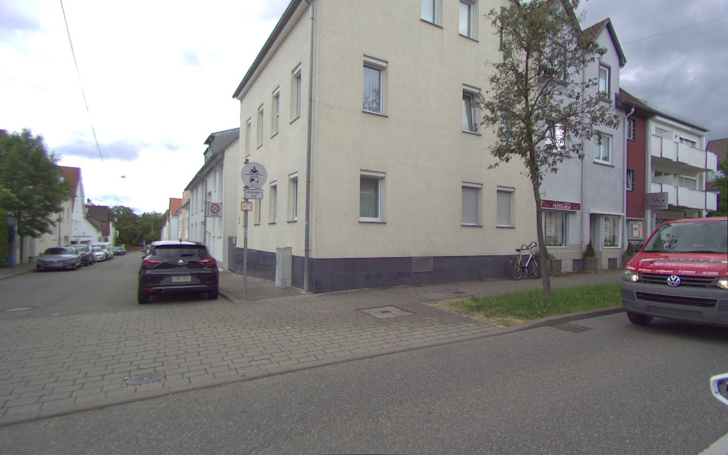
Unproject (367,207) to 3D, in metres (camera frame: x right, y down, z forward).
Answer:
(0.02, -0.64, 10.77)

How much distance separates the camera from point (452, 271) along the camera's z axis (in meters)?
11.7

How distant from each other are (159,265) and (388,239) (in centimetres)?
568

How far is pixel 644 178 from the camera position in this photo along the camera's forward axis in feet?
72.0

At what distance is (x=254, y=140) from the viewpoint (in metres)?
14.6

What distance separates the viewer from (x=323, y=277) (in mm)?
9522

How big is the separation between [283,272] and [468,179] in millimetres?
6462

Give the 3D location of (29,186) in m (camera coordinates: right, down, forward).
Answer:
(-21.57, -2.71, 23.88)

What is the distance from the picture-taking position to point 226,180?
20.6 metres

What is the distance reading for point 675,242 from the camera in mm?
7852

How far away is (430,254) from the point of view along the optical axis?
11.3 m

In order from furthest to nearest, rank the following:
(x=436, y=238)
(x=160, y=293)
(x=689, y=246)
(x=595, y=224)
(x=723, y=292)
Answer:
1. (x=595, y=224)
2. (x=436, y=238)
3. (x=160, y=293)
4. (x=689, y=246)
5. (x=723, y=292)

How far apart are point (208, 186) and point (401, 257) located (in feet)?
61.8

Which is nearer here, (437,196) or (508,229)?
(437,196)

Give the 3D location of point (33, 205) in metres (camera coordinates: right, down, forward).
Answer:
(-21.18, -1.50, 23.69)

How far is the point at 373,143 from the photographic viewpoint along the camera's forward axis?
33.7 ft

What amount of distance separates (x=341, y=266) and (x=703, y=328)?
720cm

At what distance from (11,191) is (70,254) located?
5170 mm

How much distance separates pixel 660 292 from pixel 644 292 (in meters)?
0.23

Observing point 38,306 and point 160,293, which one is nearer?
point 38,306

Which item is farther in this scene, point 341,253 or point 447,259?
point 447,259

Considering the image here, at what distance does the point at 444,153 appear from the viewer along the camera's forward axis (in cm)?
1153

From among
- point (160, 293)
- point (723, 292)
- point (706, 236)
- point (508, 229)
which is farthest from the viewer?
point (508, 229)
